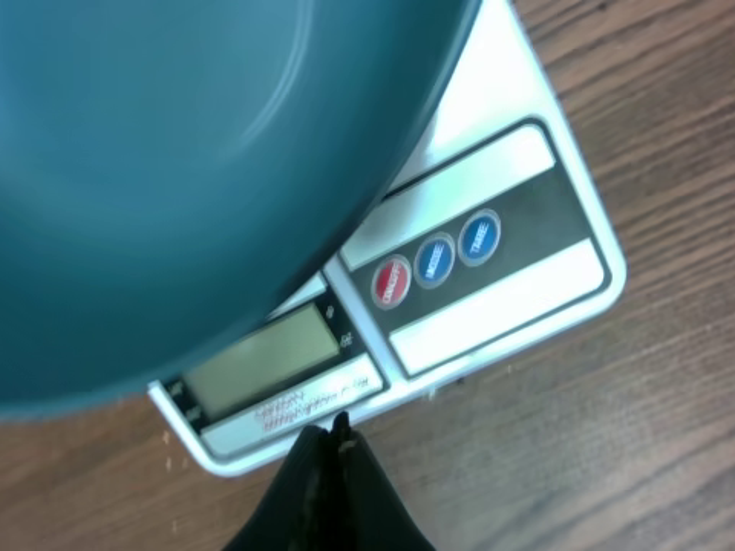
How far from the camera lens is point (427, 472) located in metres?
0.18

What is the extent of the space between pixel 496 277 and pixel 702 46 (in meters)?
0.09

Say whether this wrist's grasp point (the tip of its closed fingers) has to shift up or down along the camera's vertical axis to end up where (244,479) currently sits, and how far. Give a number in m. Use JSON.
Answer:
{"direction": "down", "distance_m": 0.044}

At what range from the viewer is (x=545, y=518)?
17.9cm

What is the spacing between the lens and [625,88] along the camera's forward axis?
15.4 centimetres

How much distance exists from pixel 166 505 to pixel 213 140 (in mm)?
145

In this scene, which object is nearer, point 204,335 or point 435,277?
point 204,335

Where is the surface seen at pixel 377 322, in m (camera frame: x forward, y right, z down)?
(0.154, 0.003, 0.014)

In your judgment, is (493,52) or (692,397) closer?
(493,52)

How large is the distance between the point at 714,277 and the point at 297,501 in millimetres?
155

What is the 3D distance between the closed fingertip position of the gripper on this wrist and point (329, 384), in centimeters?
6.6

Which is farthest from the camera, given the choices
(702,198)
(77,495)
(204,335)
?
(77,495)

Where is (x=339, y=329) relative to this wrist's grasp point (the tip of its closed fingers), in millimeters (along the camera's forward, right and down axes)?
(60, -2, -17)

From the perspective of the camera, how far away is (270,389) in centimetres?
16.1

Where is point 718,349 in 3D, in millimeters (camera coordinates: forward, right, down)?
(165, 112, 24)

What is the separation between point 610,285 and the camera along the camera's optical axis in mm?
149

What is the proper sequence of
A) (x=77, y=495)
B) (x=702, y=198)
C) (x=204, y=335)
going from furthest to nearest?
(x=77, y=495) → (x=702, y=198) → (x=204, y=335)

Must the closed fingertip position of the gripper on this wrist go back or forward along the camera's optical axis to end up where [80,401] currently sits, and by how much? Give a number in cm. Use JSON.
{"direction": "back", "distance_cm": 2.2}

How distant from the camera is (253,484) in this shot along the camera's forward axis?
0.612 ft

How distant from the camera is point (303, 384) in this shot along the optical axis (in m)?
0.16

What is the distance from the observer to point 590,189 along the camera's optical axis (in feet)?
0.47

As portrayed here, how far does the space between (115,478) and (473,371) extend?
0.479 ft

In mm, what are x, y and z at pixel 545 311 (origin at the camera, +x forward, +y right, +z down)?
(152, 53, 11)

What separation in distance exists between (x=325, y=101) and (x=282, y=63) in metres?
0.02

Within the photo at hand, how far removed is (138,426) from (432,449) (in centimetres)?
11.2

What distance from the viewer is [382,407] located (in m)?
0.16
